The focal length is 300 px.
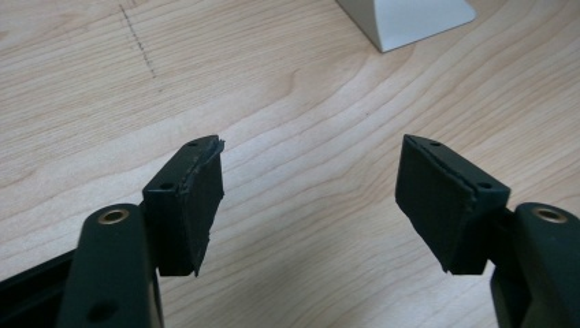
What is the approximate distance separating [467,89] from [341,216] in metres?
0.112

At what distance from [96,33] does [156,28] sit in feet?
0.110

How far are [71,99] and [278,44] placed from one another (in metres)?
0.115

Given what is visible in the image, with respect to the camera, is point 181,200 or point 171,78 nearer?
point 181,200

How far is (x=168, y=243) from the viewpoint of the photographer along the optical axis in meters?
0.073

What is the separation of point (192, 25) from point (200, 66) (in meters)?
0.033

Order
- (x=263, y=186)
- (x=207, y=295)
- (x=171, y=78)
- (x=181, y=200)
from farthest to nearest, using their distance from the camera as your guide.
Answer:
1. (x=171, y=78)
2. (x=263, y=186)
3. (x=207, y=295)
4. (x=181, y=200)

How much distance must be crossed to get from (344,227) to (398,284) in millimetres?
32

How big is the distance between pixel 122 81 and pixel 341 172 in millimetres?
125

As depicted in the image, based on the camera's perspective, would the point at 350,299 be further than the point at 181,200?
Yes

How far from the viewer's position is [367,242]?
0.430 feet

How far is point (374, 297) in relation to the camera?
12.2 centimetres

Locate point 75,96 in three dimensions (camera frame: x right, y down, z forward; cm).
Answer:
(-10.9, -3.5, 15.1)

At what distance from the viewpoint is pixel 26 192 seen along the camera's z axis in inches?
5.08

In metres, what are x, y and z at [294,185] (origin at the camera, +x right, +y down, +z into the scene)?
(0.003, 0.010, 0.140)

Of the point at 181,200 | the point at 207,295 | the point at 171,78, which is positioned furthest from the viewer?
the point at 171,78

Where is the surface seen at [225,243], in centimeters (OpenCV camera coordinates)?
(-2.7, 3.4, 12.6)

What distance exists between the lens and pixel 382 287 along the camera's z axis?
12.4cm

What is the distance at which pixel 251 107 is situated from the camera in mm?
156

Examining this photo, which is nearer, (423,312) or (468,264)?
(468,264)

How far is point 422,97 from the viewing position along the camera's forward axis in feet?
0.549

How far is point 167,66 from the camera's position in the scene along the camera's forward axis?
163 mm

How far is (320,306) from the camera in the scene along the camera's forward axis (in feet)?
0.390
